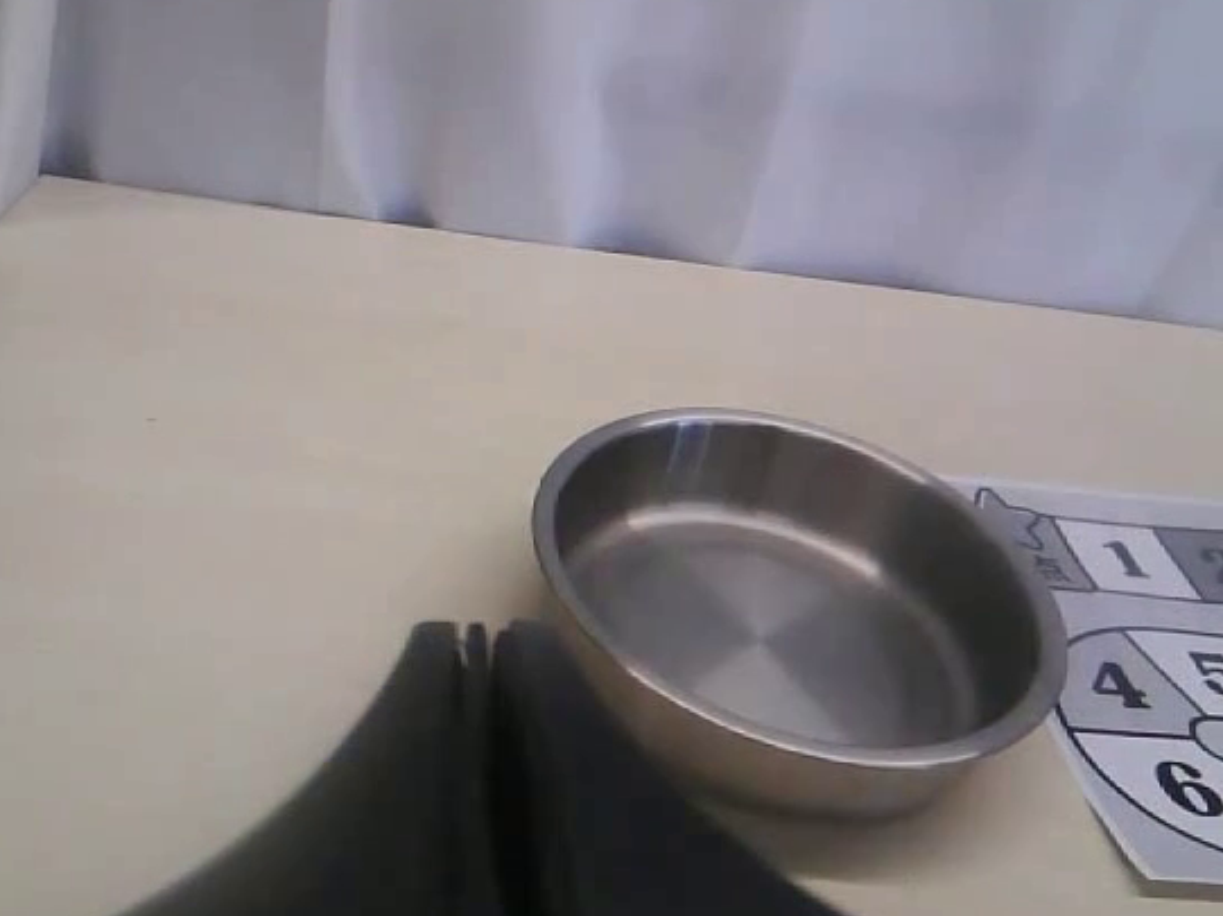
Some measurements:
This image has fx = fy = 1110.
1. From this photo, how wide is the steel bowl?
6.6 in.
